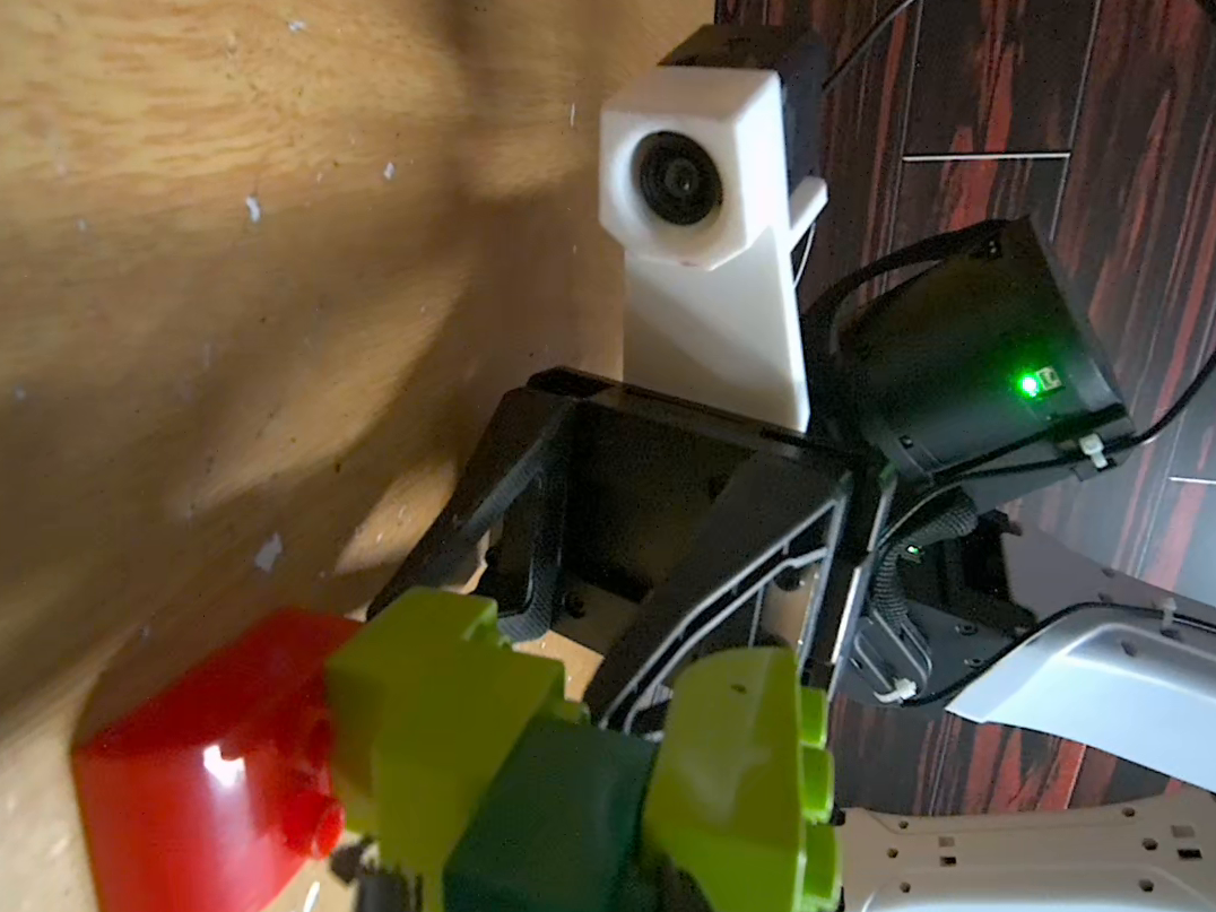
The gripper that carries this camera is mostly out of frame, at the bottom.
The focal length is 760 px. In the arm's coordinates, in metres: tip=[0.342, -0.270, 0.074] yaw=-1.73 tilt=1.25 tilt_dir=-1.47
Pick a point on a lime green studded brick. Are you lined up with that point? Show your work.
Lime green studded brick: at (736, 809)
Going straight down, the gripper lands at: (518, 907)
Error right in the image: about 0.020 m
Error up in the image: about 0.004 m
Image right, in the arm's axes = (cos(yaw), sin(yaw)) = (cos(-1.73), sin(-1.73)) = (-0.159, -0.987)
Image up, in the arm's axes = (-sin(yaw), cos(yaw)) = (0.987, -0.159)
Move = error right * image right + error up * image up = 0.020 * (-0.159, -0.987) + 0.004 * (0.987, -0.159) = (0.001, -0.020) m
Goal = tip + move = (0.342, -0.270) + (0.001, -0.020) = (0.343, -0.290) m
Length of the move = sqrt(0.001^2 + (-0.020)^2) = 0.02002 m
Lined up (within 0.02 m)? 0.02002 >= 0.02, so no
